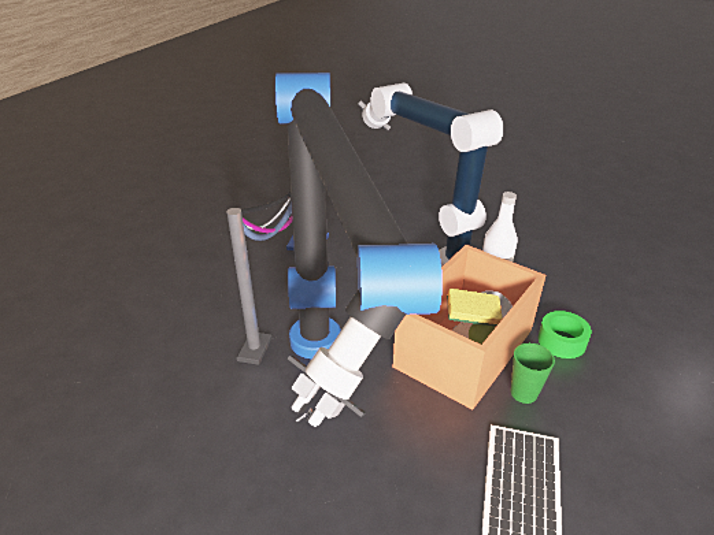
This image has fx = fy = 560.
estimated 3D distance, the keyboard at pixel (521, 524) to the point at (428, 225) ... 0.977 m
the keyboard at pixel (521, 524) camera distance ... 0.936 m
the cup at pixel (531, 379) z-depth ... 1.113 m
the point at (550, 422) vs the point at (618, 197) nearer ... the point at (550, 422)
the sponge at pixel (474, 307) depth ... 1.190 m
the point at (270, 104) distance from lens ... 2.538 m
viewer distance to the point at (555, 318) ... 1.320 m
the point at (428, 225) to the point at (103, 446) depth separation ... 0.652 m
